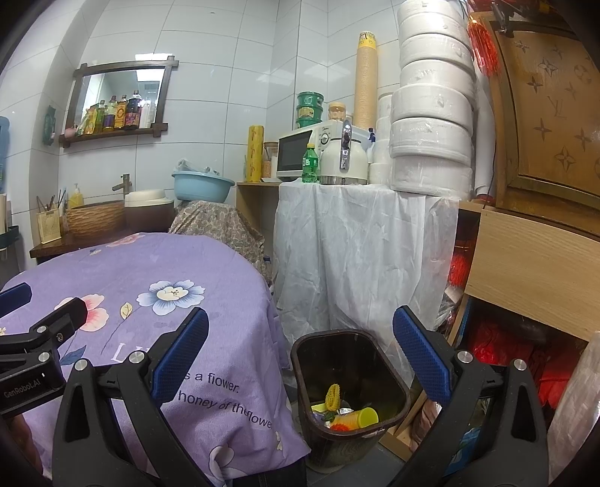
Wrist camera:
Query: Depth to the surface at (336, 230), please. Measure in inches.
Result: 27.1in
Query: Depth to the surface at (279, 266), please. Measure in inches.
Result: 36.8in
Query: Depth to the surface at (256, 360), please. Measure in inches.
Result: 11.4in
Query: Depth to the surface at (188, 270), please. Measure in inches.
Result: 19.6in
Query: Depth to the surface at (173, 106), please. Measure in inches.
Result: 43.5in
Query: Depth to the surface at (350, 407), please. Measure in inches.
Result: 23.4in
